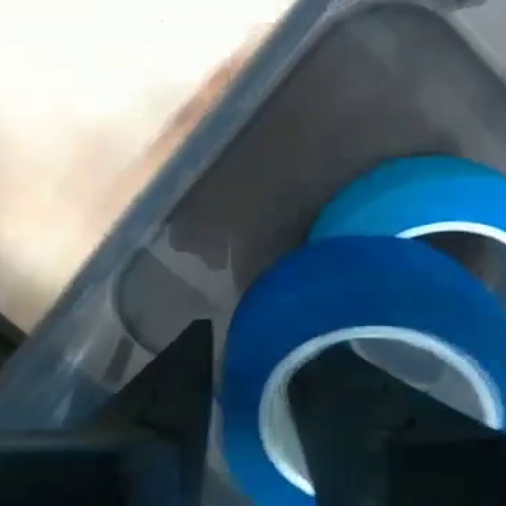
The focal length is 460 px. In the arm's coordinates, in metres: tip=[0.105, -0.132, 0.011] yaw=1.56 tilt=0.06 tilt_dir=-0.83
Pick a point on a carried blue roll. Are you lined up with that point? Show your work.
Carried blue roll: at (425, 196)
Spot straight below the gripper: (252, 337)
Gap right in the picture ≈ 0.036 m
Gap up in the picture ≈ 0.034 m
Picture right, in the arm's axes = (cos(yaw), sin(yaw)) = (cos(1.56), sin(1.56)) = (0.011, 1.000)
Picture up, in the arm's axes = (-sin(yaw), cos(yaw)) = (-1.000, 0.011)
Move = gap right · picture right + gap up · picture up = 0.036 · (0.011, 1.000) + 0.034 · (-1.000, 0.011) = (-0.034, 0.036) m
New position = tip + move = (0.105, -0.132) + (-0.034, 0.036) = (0.071, -0.096) m
Distance to move = √((-0.034)² + 0.036²) = 0.050 m
Lined up (within 0.02 m)? 0.050 ≥ 0.02, so no
